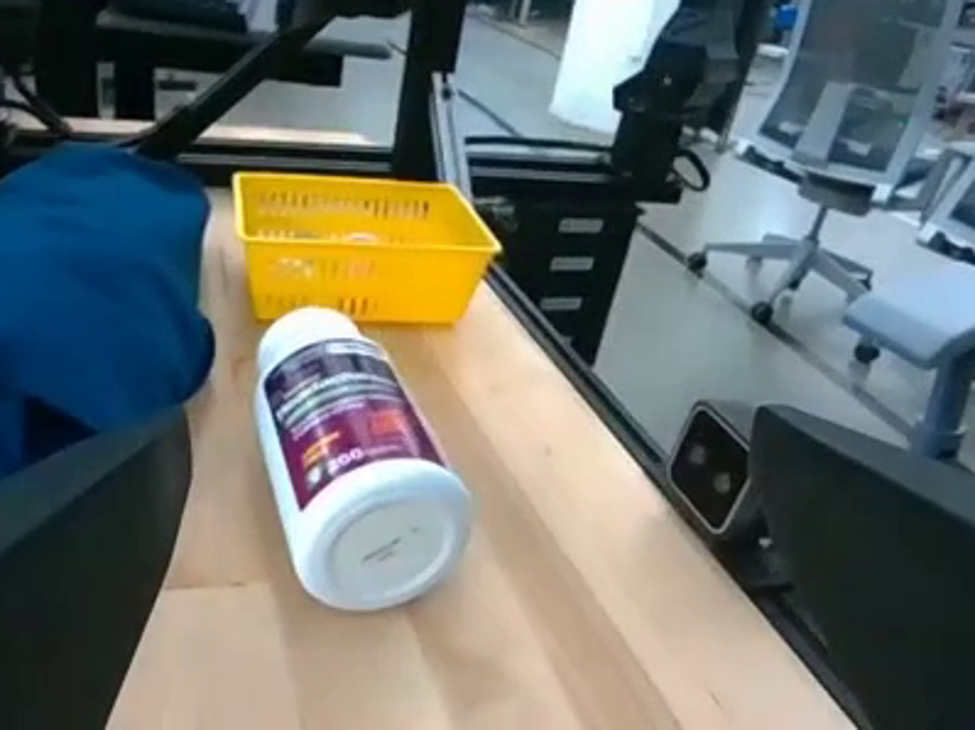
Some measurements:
Q1. Is the white pill bottle small enough across to fit a 9 centimeters opening? Write 1 for yes and 0 for no.
A1. 1

Q2. For this image, determine the depth of the purple label. (Unit: centimetres)
A2. 28.6

Q3. closer one? the yellow basket / the white pill bottle
A3. white pill bottle

